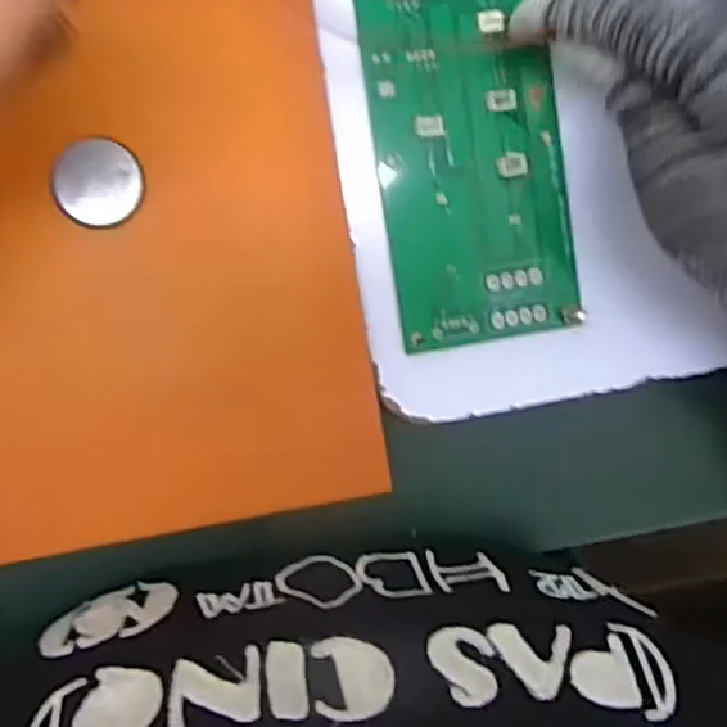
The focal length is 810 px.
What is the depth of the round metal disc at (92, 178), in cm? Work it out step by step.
Endpoints: (50, 184), (145, 184)
Real size ≈ 3.1 cm
Size in pixels = 145 − 50 = 95 px
Depth = focal length × real size ÷ size in pixels = 810 × 3.1 ÷ 95 = 26.4 cm
